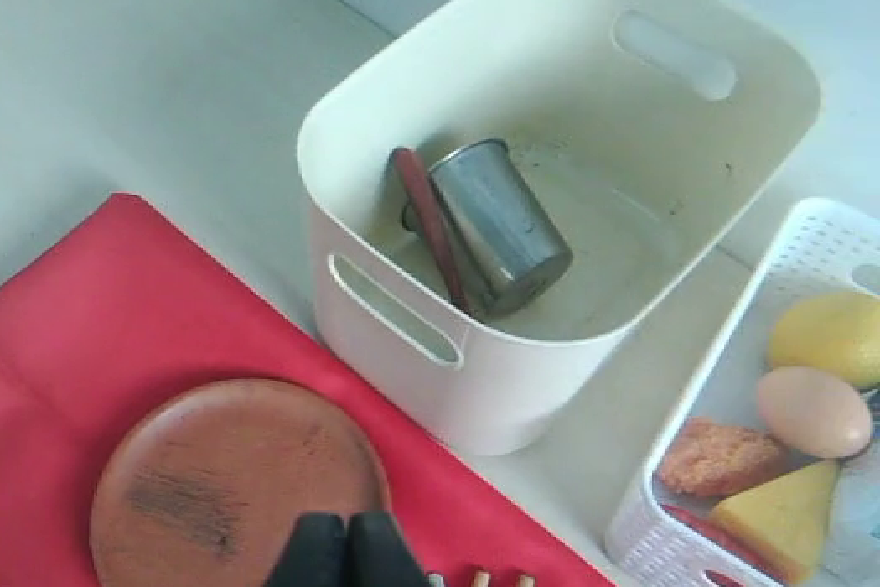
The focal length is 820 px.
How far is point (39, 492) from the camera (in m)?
0.433
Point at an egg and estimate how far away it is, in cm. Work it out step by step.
Pixel: (810, 410)
Edges: (815, 369), (815, 455)
Size in pixels = 455 - 369 = 86 px
Actual size ≈ 4.4 cm
Depth = focal length · actual size / size in pixels = 820 · 4.4 / 86 = 42.0 cm
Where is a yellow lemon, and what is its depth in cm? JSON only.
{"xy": [830, 332], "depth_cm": 44.2}
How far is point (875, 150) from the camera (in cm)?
42.8
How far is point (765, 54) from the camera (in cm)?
43.2
